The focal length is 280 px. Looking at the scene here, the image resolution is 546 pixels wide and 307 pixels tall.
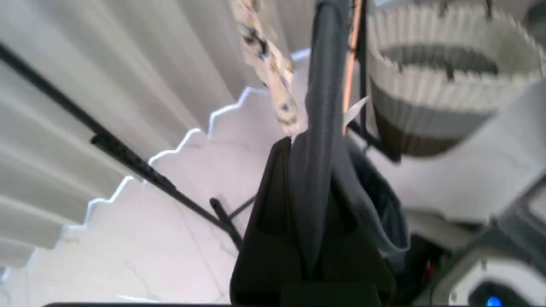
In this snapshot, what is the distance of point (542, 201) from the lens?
38.0 centimetres

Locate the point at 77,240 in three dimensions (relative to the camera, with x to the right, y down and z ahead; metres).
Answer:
(-0.963, 0.419, 1.357)

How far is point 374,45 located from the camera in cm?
106.2

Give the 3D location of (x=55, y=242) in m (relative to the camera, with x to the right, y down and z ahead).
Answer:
(-1.087, 0.434, 1.379)

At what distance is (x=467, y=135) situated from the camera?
0.958 m

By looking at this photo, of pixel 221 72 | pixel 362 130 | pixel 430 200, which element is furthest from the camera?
pixel 221 72

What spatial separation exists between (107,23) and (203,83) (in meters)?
0.478

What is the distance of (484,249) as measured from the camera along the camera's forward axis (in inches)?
15.25

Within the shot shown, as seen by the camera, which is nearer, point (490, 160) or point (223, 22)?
point (490, 160)

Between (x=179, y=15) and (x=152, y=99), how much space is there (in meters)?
0.395

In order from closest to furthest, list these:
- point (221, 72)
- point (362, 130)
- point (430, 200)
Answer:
point (430, 200) → point (362, 130) → point (221, 72)

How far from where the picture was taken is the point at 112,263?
4.097 feet

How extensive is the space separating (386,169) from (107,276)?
1302 mm

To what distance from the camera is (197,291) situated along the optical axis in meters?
1.094

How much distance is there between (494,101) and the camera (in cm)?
78.2

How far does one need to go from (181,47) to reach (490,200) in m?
1.346

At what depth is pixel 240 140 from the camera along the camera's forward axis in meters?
1.427

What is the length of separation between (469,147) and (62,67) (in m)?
1.577

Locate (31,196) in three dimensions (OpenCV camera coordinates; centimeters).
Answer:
(-105.3, 17.6, 120.2)

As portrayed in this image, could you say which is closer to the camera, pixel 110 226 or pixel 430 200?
pixel 430 200

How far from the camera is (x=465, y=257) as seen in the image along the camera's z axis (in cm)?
39.0

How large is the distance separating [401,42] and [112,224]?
1.532 metres
